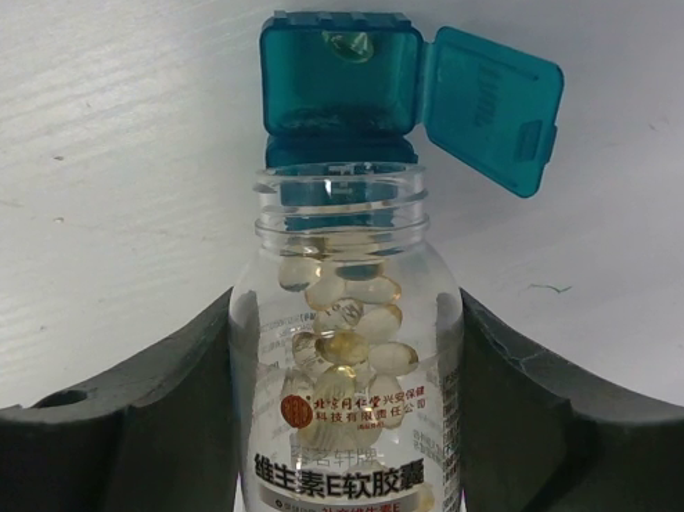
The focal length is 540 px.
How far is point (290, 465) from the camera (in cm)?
10.0
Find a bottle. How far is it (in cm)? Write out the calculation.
Location: (346, 305)
Endpoints: (233, 363), (459, 363)
Span in the image = 459 − 233 = 226 px
True span ≈ 4.6 cm
Depth = focal length × true span / span in the image = 540 × 4.6 / 226 = 11.0 cm
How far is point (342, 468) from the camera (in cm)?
9.8
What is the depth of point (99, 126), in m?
0.15
